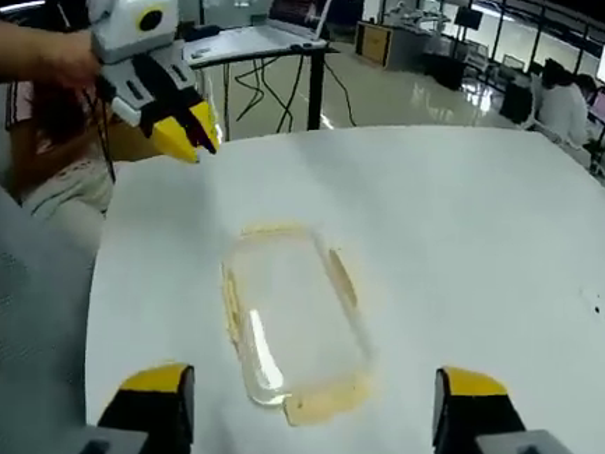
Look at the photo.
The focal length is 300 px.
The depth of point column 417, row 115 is 2.578 m.
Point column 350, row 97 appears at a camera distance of 2.744 m.
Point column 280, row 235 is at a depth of 0.322 m.
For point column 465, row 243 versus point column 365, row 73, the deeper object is point column 365, row 73.
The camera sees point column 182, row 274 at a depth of 0.277 m.
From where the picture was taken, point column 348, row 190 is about 0.389 m away.
